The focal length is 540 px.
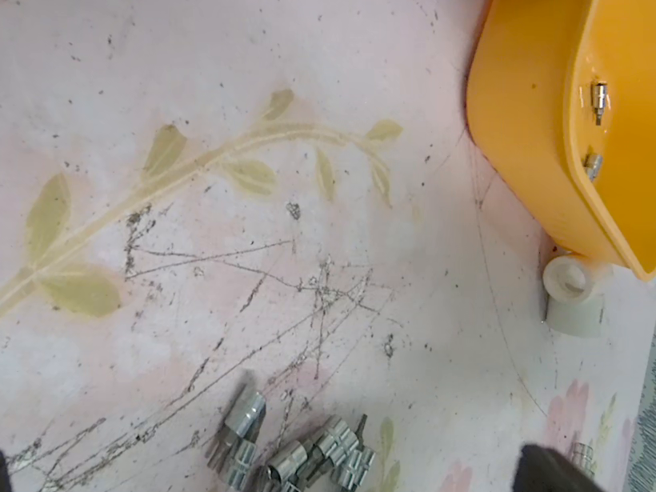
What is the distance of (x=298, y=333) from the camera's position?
25.5 centimetres

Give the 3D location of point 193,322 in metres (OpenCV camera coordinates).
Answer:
(-0.053, 0.027, 0.209)

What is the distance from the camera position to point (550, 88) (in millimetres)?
281

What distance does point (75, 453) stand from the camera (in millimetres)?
183

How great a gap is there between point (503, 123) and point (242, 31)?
0.169 m

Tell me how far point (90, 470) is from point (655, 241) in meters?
0.426

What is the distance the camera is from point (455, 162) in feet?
1.091

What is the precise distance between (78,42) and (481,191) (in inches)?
10.70

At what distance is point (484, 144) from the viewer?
332 millimetres

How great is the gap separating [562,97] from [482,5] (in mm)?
85

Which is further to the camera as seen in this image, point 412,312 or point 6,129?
point 412,312

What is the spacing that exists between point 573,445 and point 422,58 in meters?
0.437

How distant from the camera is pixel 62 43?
0.495ft

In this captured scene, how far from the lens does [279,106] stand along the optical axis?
0.220m

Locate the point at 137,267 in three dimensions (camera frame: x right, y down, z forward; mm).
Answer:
(-68, 7, 186)

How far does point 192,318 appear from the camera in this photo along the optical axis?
208 millimetres

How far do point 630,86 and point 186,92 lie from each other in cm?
41.0

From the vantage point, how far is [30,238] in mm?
156

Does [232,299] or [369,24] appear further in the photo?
[369,24]

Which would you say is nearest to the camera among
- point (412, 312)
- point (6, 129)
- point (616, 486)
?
point (6, 129)

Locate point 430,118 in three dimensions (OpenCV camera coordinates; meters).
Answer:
(0.056, -0.068, 0.305)

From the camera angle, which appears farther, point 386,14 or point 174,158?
point 386,14

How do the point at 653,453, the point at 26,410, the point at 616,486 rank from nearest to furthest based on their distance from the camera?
the point at 26,410 < the point at 616,486 < the point at 653,453
